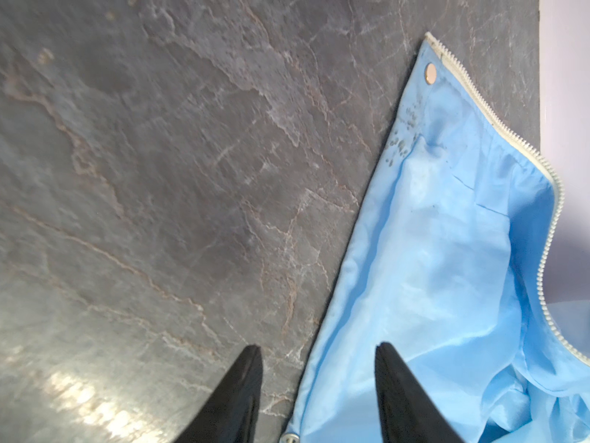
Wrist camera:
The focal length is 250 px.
- Quick check: how far is the surface at <186, 422> from the surface at <171, 305>?
- 0.059 m
- Estimate depth: the surface at <171, 305>.
- 0.111 m
- The surface at <452, 362> from the surface at <471, 317>, distance?
- 0.038 m
- The surface at <186, 422> or the surface at <471, 317>, farther from camera?
- the surface at <471, 317>
